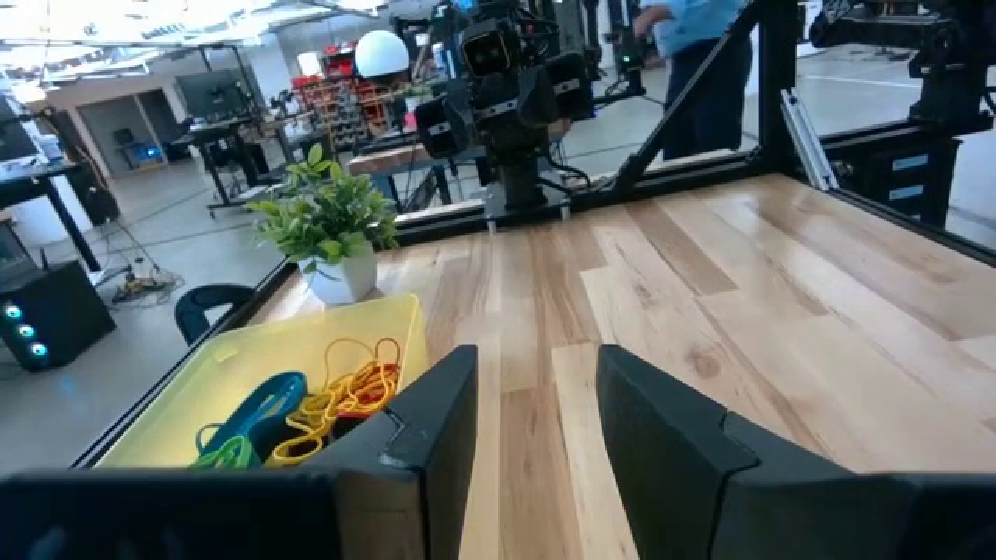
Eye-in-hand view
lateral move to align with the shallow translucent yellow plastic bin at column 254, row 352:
0.227 m to the left
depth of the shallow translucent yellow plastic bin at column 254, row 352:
0.437 m
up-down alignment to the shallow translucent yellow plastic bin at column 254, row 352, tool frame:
0.150 m down
